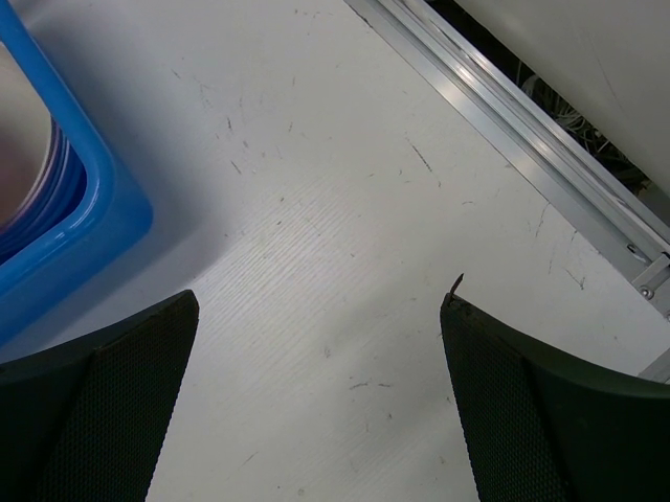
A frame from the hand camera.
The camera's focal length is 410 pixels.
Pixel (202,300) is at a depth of 37.6 cm.
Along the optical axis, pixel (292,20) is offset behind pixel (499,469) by 30.5 cm.
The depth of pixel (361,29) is 39.4 cm.
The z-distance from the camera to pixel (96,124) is 40.8 cm.
